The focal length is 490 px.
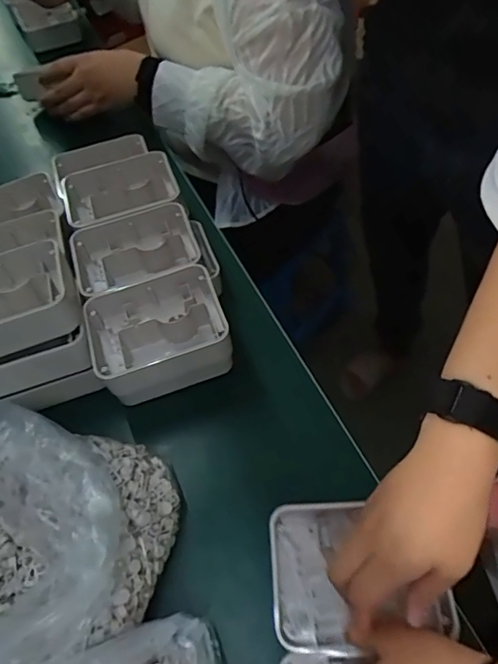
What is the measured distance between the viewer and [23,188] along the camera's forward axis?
2.113ft

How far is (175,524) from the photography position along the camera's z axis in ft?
1.411

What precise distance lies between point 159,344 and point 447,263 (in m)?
0.727

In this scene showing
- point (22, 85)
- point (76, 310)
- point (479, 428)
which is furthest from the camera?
point (22, 85)

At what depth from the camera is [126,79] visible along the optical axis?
0.680 meters

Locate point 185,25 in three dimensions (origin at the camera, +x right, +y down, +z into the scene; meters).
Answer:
(-0.086, -0.415, 0.670)

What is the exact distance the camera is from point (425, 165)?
0.651 meters

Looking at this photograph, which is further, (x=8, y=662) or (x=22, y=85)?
(x=22, y=85)

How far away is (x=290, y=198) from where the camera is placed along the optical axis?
859mm

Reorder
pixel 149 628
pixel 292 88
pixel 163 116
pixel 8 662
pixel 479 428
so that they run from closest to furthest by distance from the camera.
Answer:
1. pixel 479 428
2. pixel 8 662
3. pixel 149 628
4. pixel 292 88
5. pixel 163 116

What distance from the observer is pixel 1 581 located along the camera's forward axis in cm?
40.1

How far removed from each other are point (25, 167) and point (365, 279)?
30.84 inches

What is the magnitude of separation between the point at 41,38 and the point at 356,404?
3.425 ft

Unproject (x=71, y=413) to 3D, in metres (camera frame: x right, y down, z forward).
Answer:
(-0.186, 0.085, 0.518)

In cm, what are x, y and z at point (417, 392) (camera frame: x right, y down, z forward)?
(42.7, 15.2, 125.3)

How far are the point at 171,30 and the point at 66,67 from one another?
0.504ft

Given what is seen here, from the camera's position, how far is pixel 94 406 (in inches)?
20.72

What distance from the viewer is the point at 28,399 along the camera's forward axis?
1.584 feet

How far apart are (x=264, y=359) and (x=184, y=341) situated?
12.2 cm

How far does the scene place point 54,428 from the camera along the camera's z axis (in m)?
0.418

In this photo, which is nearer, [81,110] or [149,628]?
[149,628]

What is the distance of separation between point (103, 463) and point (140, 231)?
259 millimetres

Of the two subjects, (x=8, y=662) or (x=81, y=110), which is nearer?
(x=8, y=662)
